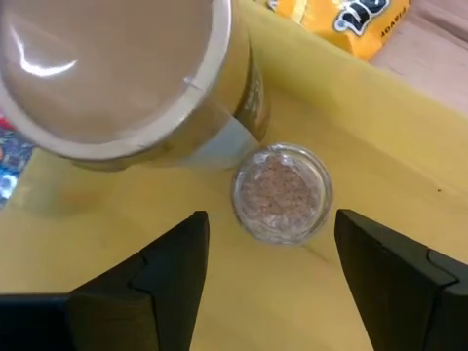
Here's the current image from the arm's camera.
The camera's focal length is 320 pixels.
Question: How should I move, left or right, to get my gripper in line with the ramen pack at (355,23)? Return JSON.
Answer: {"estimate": "right"}

Question: how far do I still have to push forward to be even with the yellow tray at (431,175)
(in mm) Return JSON.
Answer: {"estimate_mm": 55}

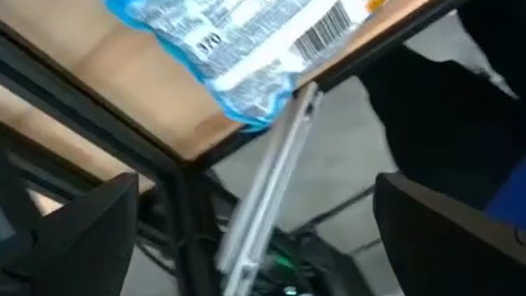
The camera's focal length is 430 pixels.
Question: how far do I still have to push forward to be even with the blue-and-white food packet at (258,8)
(in mm) Return JSON.
Answer: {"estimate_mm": 98}

